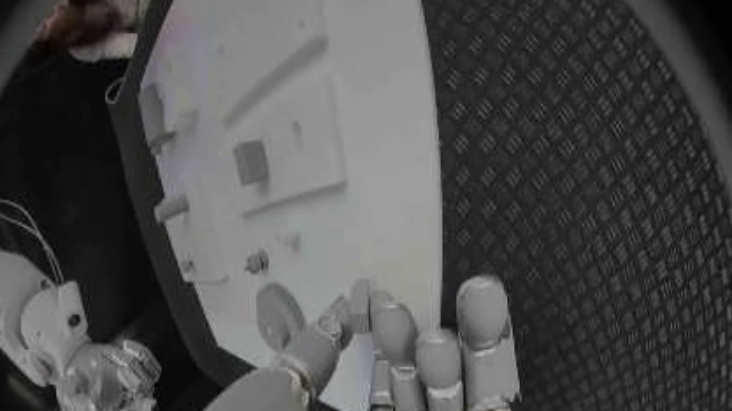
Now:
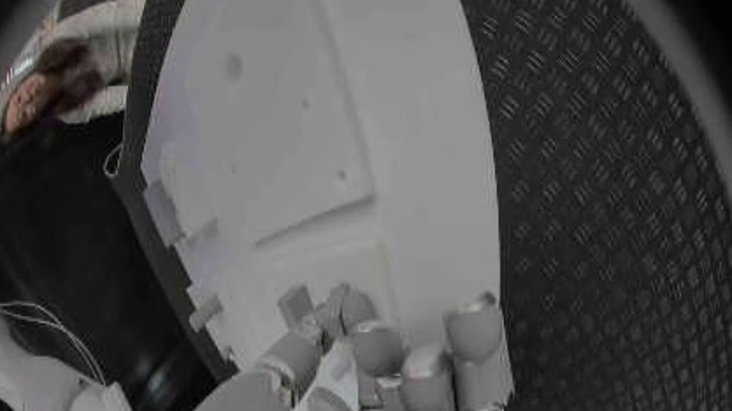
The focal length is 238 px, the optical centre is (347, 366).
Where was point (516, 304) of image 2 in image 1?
[454, 123]
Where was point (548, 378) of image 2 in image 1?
[499, 204]
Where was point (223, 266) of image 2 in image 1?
[197, 163]
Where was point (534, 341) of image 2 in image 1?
[477, 160]
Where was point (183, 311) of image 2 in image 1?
[155, 245]
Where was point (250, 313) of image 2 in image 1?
[213, 207]
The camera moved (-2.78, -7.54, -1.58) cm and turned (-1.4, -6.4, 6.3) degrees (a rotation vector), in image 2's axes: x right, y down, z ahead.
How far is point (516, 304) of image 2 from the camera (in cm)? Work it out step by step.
Match in image 1: (454, 123)
Lens distortion: too large to triangulate
Estimated depth ≈ 8.9 cm
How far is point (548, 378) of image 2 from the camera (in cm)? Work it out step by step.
Match in image 1: (499, 204)
Lens distortion: too large to triangulate
Estimated depth ≈ 9.4 cm
